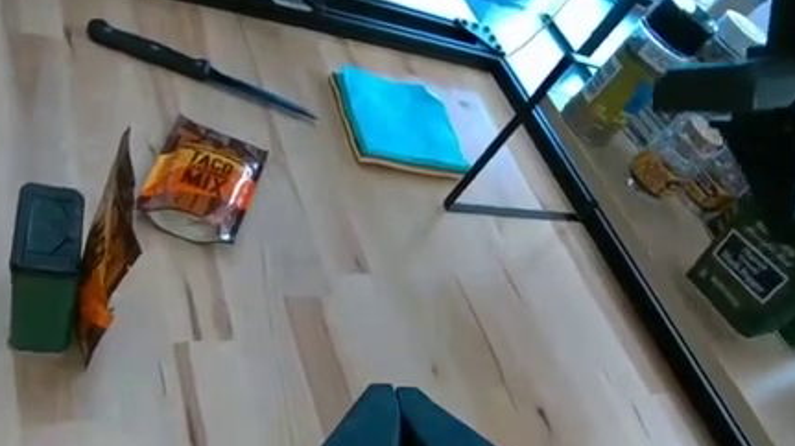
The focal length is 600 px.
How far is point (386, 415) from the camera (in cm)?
9.1
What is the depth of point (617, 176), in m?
0.45
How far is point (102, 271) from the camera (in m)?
0.30
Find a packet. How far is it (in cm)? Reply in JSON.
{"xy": [207, 168], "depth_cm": 46.9}
